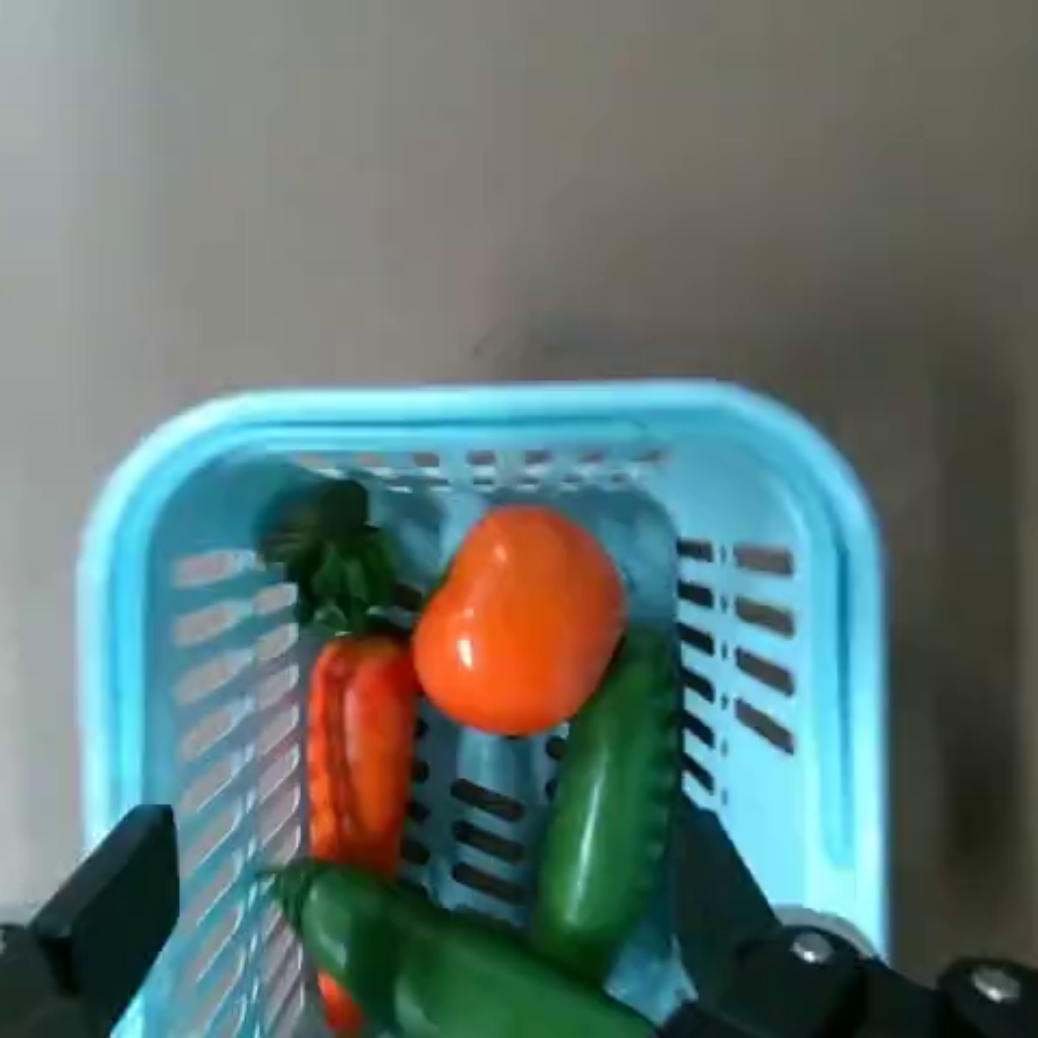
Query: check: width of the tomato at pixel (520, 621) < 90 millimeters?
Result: Yep
